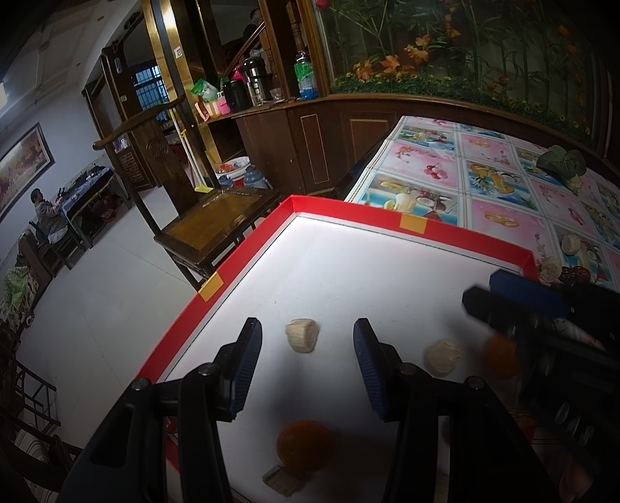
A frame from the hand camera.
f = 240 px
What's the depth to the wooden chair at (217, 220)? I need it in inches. Close to 33.7 in.
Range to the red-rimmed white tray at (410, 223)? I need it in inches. About 8.2 in.
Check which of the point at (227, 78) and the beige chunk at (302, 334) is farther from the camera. The point at (227, 78) lies farther out.
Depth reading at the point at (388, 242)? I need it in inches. Maybe 8.7 in.
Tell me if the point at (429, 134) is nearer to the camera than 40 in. yes
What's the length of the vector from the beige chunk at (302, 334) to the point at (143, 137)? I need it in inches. Close to 40.5 in.
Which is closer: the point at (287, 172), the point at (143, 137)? Closer: the point at (143, 137)
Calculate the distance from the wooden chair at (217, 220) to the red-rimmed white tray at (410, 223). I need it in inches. That's roughly 31.2 in.
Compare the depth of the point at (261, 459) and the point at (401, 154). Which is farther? It would be the point at (401, 154).
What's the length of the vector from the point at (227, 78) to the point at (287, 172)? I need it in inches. approx 41.2 in
